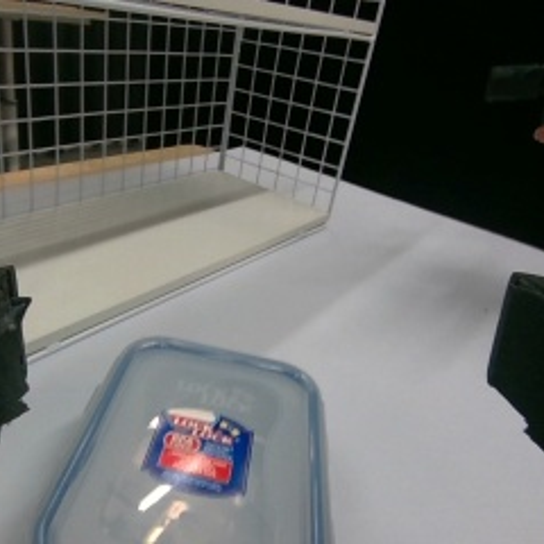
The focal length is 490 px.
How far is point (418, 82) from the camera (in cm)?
78.3
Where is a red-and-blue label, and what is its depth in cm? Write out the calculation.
Pixel: (198, 452)
Opposite edges: (150, 444), (249, 458)
Size in the image = sqrt((249 - 150)^2 + (458 - 444)^2) = 100 px
Real size ≈ 3.7 cm
Distance from the camera = focal length * real size / size in the image = 490 * 3.7 / 100 = 18.1 cm
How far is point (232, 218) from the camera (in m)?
0.498
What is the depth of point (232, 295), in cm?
38.9
